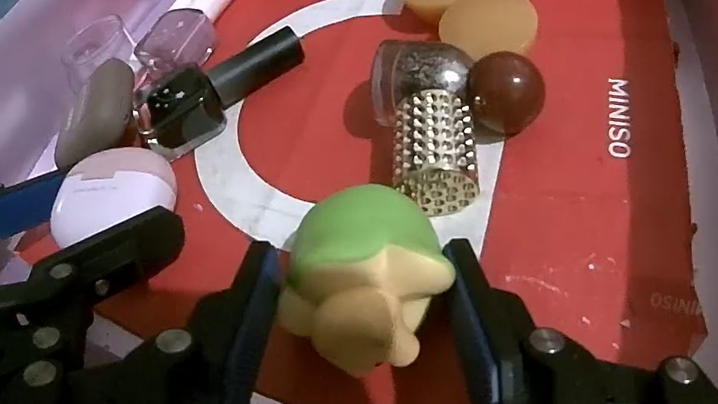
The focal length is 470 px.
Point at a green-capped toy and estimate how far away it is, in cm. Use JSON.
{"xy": [366, 270], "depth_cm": 9.8}
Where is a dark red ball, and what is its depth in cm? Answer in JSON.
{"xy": [503, 83], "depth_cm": 14.1}
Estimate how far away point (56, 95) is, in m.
0.226
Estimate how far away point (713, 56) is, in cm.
13.7
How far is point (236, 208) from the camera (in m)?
0.163
